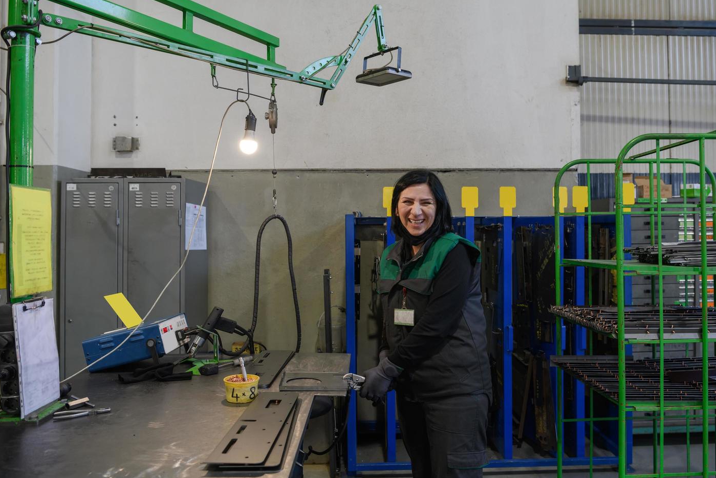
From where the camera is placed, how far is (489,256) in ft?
10.5

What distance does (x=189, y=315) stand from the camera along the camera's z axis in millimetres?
3172

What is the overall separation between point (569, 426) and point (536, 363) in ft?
1.56

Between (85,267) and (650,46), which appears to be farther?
(650,46)

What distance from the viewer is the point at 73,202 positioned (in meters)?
3.05

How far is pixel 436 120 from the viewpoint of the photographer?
3575 millimetres

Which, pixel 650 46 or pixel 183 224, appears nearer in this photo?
pixel 183 224

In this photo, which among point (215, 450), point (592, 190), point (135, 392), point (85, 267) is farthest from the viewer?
point (592, 190)

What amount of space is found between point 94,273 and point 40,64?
1453 millimetres

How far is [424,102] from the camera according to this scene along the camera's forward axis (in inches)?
141

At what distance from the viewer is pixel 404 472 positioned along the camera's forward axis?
9.51 ft

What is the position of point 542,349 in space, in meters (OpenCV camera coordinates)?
(1.23, 0.74, 3.05)

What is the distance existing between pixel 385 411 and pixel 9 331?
2.40 m

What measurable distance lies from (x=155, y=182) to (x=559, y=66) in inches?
124

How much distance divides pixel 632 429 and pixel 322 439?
205 cm

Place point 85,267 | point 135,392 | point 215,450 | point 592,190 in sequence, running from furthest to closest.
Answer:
point 592,190 > point 85,267 > point 135,392 > point 215,450

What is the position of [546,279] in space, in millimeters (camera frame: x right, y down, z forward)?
(1196, 259, 2889)

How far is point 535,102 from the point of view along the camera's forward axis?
11.8 ft

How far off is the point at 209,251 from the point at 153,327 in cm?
155

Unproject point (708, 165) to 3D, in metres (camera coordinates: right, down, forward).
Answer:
(3.32, -0.69, 4.31)

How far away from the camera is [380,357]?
2066 millimetres

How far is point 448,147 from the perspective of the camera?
11.7 ft

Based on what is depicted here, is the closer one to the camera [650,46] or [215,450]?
[215,450]
